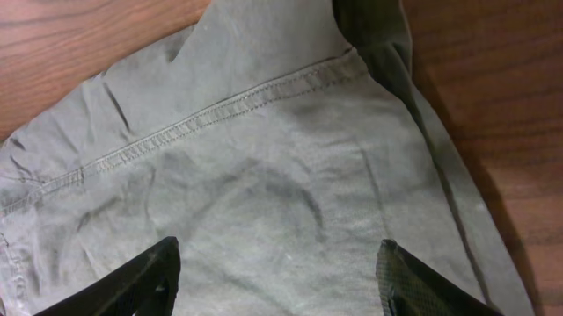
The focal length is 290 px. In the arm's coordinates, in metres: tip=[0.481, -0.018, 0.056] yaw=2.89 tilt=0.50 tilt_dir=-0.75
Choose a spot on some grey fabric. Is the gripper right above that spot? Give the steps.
Grey fabric: pixel (235, 145)
Where the gripper would land: (332, 201)
Gap right in the picture ≈ -0.061 m
Gap up in the picture ≈ 0.026 m
Picture right, in the arm's axes = (cos(yaw), sin(yaw)) = (cos(2.89), sin(2.89)) = (-0.969, 0.249)
Picture up, in the arm's axes = (-sin(yaw), cos(yaw)) = (-0.249, -0.969)
Move = gap right · picture right + gap up · picture up = -0.061 · (-0.969, 0.249) + 0.026 · (-0.249, -0.969) = (0.053, -0.040) m
New position = tip + move = (0.481, -0.018) + (0.053, -0.040) = (0.534, -0.058) m
Length of the move = √(0.053² + (-0.040)²) = 0.066 m
Lined up (within 0.02 m)? 0.066 ≥ 0.02, so no
